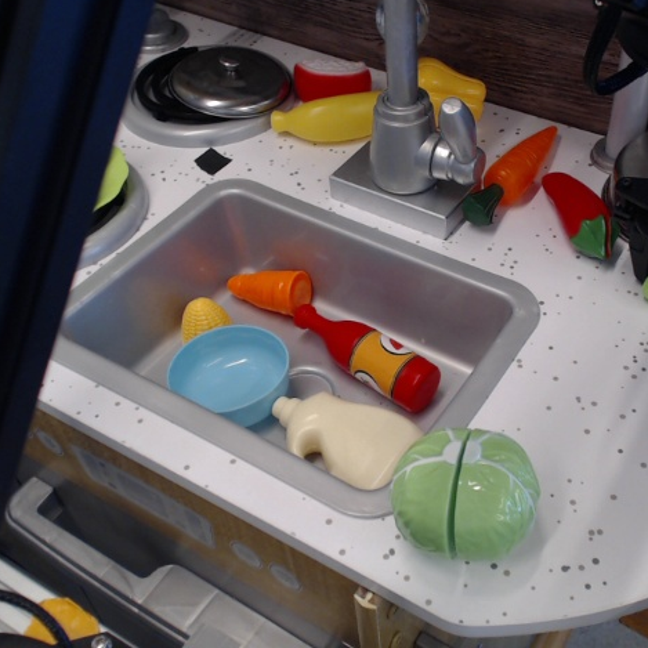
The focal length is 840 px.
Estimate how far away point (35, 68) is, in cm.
13.3
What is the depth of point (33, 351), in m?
0.161
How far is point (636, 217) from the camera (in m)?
0.475
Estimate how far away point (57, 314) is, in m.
0.161
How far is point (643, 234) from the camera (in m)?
0.473
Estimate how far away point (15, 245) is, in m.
0.147
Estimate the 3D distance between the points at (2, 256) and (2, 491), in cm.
5.6
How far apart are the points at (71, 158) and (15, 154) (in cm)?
1.0
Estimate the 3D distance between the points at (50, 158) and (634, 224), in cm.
37.6
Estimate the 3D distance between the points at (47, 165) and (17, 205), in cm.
0.9
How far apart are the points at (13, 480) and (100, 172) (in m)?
0.070
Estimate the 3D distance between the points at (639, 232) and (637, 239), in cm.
0.6
